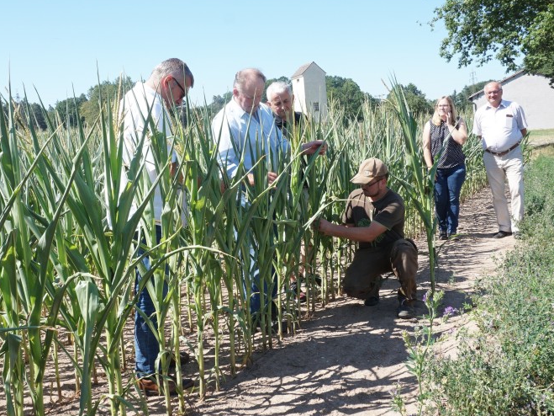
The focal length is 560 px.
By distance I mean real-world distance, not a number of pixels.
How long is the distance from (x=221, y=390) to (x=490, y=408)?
1210mm

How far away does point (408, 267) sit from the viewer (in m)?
3.52

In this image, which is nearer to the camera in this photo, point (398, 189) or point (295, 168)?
point (295, 168)

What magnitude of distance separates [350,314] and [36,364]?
2.41 m

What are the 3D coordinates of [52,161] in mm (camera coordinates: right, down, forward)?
(-944, -196, 2307)

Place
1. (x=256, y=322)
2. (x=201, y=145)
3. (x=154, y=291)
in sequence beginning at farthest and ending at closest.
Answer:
(x=256, y=322) → (x=201, y=145) → (x=154, y=291)

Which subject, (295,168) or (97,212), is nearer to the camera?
(97,212)

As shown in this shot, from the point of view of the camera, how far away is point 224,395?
2.57 meters

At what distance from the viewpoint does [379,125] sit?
17.9 feet

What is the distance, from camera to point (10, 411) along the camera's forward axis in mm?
1603

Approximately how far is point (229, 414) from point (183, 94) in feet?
4.85

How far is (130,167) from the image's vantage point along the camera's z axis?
1783 mm

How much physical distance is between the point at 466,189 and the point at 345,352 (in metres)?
7.27

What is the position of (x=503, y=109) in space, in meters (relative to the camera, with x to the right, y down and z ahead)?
(2.32, -1.01, 5.76)

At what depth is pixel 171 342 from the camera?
8.36 ft

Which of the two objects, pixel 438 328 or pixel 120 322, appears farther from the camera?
pixel 438 328

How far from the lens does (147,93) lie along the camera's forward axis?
260 centimetres

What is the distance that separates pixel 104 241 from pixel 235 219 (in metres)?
1.01

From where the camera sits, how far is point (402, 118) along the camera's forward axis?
362cm

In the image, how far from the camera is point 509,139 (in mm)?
5663

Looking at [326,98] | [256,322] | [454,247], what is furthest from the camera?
[454,247]

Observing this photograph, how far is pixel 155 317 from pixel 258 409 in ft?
2.25

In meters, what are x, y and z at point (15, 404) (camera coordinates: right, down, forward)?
(-0.84, 0.63, 1.76)
